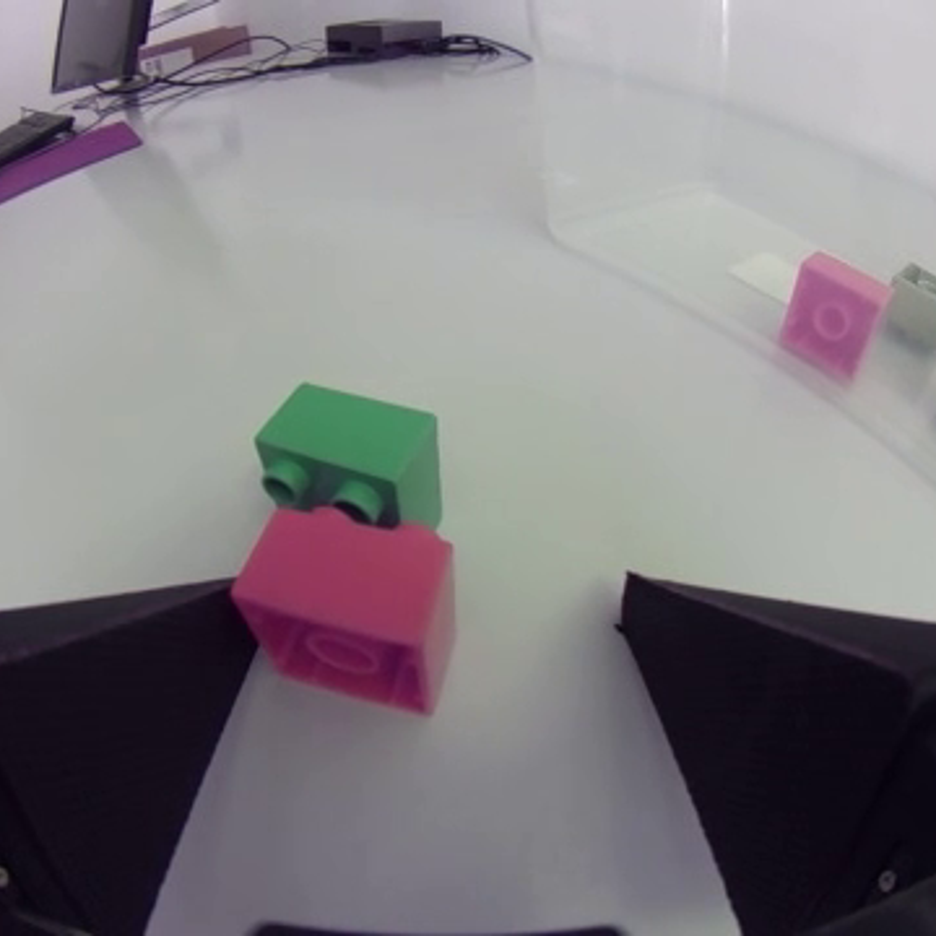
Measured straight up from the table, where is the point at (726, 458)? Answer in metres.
0.000
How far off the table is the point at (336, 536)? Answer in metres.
0.032
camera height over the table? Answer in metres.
0.109
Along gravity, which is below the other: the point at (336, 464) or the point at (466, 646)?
point at (466, 646)
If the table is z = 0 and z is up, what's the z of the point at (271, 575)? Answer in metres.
0.031
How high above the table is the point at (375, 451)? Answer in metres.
0.031
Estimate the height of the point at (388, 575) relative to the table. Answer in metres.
0.032
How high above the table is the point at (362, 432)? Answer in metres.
0.031
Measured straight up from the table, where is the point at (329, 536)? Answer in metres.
0.032
